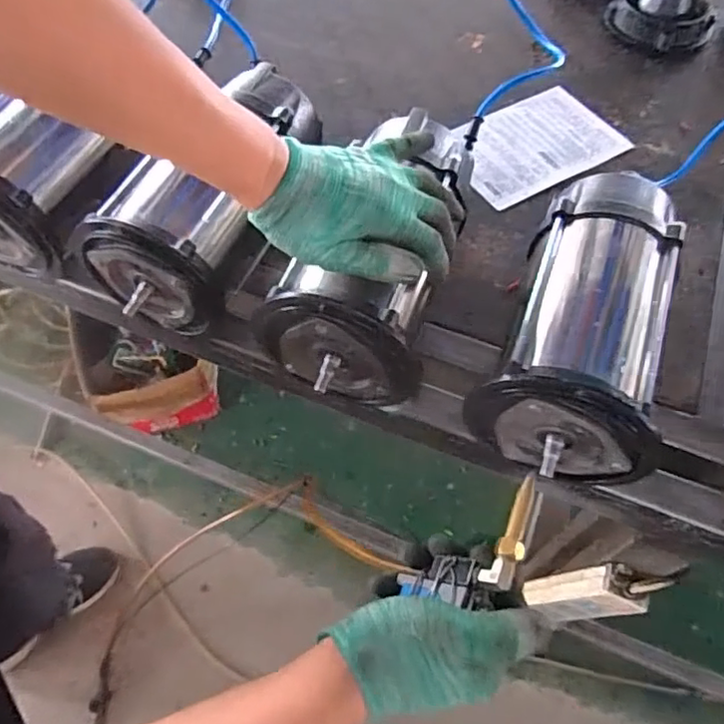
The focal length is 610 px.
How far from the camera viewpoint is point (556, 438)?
452 millimetres

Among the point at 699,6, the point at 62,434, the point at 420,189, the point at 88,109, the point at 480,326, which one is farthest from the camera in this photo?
the point at 62,434

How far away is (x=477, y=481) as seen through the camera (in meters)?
1.257

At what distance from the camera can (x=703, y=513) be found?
0.499 metres

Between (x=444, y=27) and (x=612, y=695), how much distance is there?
1.191 meters

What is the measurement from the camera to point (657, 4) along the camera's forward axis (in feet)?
2.718

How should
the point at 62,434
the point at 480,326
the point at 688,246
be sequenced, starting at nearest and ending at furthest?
the point at 480,326, the point at 688,246, the point at 62,434

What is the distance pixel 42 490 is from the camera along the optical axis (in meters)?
1.310

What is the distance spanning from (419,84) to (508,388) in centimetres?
54.4

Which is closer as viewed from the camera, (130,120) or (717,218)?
(130,120)

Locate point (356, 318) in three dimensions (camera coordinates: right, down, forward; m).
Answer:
(-0.004, -0.031, 0.439)

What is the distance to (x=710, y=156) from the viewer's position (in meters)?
0.714

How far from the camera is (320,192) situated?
1.346 feet

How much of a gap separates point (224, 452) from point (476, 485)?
56.8cm

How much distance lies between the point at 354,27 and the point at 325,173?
1.890 feet

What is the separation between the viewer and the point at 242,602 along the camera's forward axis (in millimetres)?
1245

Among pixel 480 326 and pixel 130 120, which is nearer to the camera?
pixel 130 120

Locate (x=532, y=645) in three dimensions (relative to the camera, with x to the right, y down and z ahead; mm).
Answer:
(96, 161, 344)

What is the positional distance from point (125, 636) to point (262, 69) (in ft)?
3.493

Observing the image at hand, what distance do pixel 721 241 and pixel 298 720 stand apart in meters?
0.629

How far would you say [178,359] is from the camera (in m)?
1.299

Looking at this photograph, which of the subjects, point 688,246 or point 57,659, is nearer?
point 688,246

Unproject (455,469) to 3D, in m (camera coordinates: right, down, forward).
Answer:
(0.197, 0.227, 1.281)
